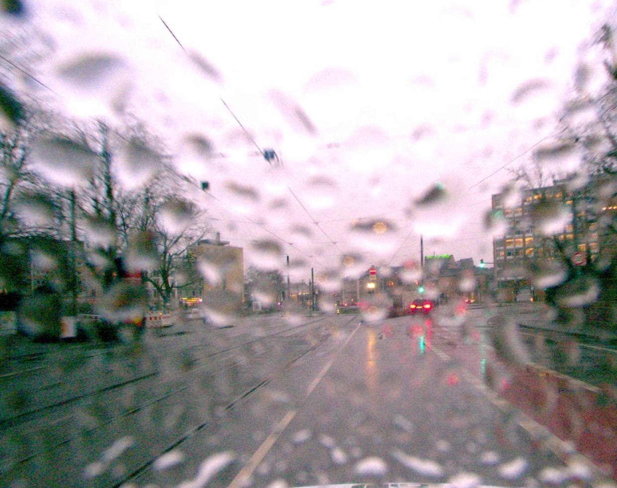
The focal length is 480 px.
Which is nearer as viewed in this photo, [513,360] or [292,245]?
[513,360]

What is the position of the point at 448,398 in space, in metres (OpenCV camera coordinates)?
(2.20, 2.36, 7.04)

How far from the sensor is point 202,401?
7636 millimetres

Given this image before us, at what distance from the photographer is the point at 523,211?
21.8 metres

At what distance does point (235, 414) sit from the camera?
6770 mm

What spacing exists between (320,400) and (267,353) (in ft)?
25.6

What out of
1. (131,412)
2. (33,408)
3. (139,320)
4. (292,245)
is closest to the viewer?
(131,412)

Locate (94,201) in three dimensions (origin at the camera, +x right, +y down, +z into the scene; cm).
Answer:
(-1054, -199, 2684)

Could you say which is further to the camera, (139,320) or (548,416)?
(139,320)

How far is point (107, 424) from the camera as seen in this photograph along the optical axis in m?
6.65

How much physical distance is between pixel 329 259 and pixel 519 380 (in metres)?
33.4

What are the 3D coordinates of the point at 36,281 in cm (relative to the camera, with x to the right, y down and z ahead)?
(-1769, 269, 3531)

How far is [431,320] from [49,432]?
32.2m

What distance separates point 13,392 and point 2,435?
426cm

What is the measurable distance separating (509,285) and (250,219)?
13.8m

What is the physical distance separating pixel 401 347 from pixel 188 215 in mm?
17720

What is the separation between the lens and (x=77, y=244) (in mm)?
26220

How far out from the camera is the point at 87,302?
141 ft

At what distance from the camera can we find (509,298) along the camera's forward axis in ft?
71.5

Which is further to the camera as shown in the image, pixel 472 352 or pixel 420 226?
pixel 420 226

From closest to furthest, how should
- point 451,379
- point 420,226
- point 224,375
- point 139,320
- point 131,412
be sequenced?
point 131,412 < point 451,379 < point 224,375 < point 139,320 < point 420,226

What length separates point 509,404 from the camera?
6.43m

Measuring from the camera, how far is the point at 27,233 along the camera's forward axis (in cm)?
4542
